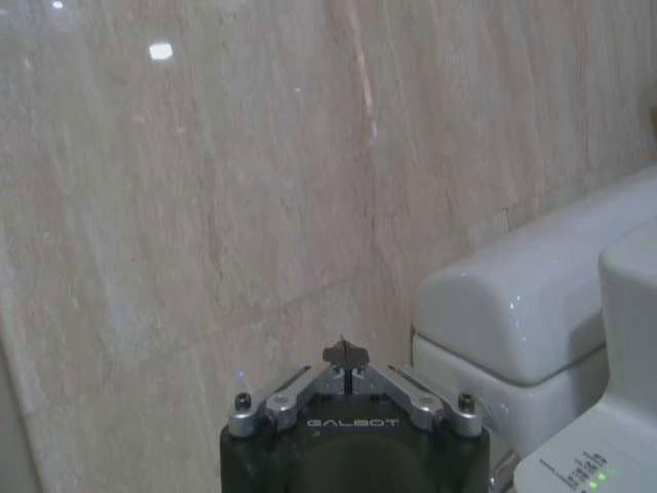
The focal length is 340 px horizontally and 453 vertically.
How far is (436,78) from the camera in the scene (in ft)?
1.312

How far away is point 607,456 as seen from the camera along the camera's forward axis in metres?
0.201

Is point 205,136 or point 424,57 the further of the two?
point 424,57

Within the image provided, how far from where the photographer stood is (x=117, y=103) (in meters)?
0.260

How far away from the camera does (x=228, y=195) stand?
1.113ft

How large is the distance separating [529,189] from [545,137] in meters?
0.067

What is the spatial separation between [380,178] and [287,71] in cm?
13.1

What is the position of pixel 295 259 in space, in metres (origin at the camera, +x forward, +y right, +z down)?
(0.395, -0.042, 0.002)

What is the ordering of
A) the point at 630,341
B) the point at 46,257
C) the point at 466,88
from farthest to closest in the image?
the point at 466,88 > the point at 46,257 > the point at 630,341

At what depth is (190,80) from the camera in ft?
0.922

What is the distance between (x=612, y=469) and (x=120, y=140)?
0.378m

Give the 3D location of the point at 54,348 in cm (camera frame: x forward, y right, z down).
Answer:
(30.0, -25.1, 6.2)

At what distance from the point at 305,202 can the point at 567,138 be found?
1.334 ft

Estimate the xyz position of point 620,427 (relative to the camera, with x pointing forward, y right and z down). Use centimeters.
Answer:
(21.3, 19.1, 8.3)

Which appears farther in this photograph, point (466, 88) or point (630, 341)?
point (466, 88)

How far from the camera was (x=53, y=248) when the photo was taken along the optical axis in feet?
0.832

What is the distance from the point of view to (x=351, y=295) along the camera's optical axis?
0.396 m

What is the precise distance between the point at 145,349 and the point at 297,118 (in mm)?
233

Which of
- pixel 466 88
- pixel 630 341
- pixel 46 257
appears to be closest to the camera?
pixel 630 341

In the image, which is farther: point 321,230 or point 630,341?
point 321,230

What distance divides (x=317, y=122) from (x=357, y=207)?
8.2 centimetres

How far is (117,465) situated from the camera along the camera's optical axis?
35.7 centimetres

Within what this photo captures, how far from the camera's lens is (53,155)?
0.243m
